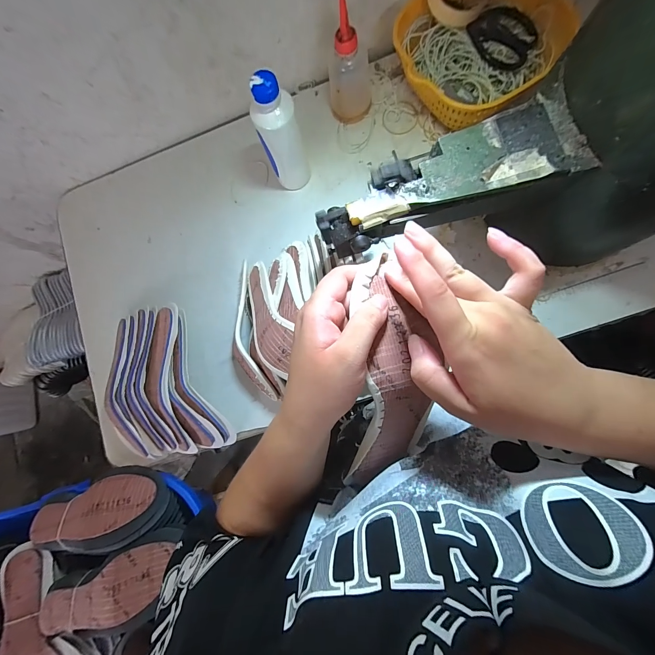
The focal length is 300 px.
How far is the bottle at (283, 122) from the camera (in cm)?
42.3
